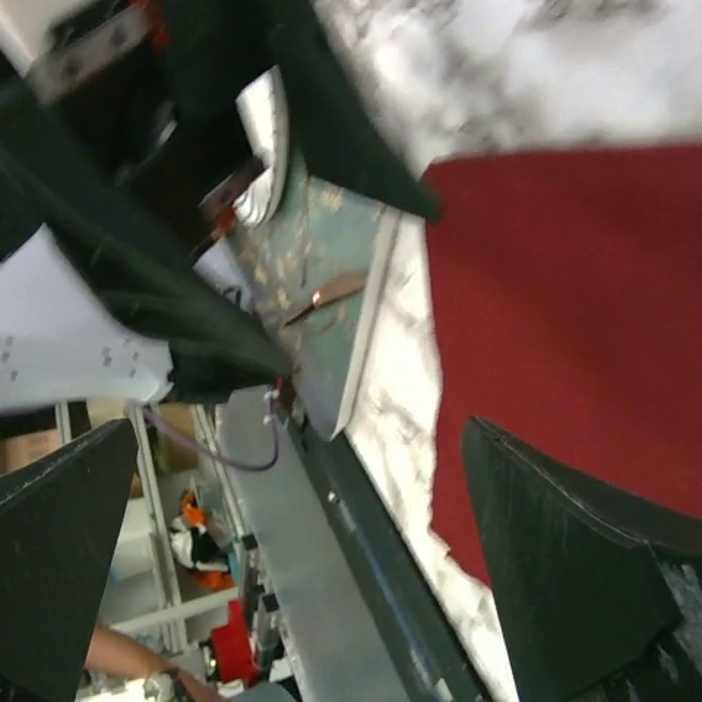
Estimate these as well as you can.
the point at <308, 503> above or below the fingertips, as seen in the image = below
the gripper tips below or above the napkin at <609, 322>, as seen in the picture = below
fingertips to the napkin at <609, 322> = 15.3 cm
